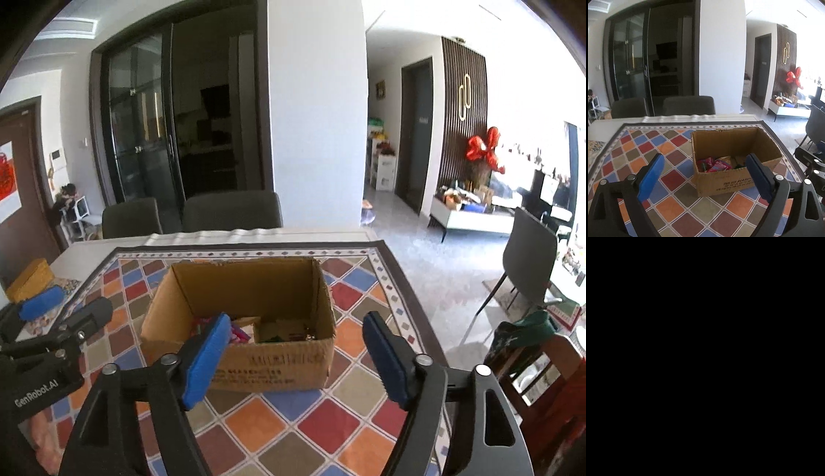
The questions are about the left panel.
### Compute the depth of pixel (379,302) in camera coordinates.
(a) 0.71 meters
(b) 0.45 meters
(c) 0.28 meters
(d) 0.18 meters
(b) 0.45 meters

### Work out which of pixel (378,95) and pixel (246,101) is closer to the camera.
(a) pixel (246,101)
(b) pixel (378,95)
(a) pixel (246,101)

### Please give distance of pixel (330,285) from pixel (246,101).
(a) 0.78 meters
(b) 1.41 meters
(b) 1.41 meters

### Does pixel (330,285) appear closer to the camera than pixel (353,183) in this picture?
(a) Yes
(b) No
(a) Yes

